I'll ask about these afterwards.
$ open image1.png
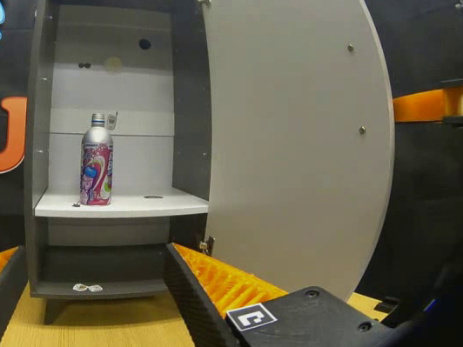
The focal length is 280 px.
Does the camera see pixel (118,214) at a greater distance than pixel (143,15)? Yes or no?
no
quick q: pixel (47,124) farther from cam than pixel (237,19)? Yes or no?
yes
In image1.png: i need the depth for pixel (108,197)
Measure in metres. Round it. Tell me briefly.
Around 0.49 m.
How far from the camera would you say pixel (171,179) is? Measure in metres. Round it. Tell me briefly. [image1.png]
Close to 0.78 m.
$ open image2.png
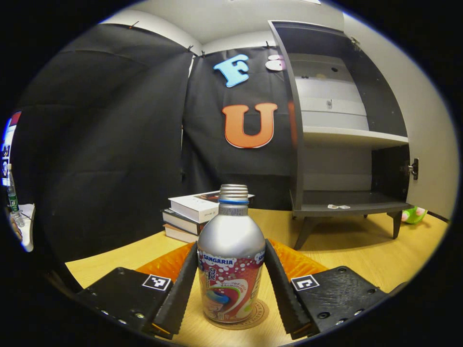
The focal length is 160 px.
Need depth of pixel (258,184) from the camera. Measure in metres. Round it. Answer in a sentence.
Its depth is about 0.77 m.
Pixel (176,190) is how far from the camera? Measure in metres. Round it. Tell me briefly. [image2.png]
Close to 0.83 m.
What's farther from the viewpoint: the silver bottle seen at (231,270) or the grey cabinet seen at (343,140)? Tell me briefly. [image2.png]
The grey cabinet, by depth.
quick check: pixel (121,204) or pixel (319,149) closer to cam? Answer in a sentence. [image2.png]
Pixel (319,149) is closer.
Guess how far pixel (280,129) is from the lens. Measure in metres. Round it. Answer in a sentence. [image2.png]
I'd say 0.72 m.
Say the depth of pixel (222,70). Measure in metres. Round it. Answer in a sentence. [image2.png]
It's 0.84 m away.
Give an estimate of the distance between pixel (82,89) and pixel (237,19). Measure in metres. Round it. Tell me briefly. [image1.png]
approx 0.45 m
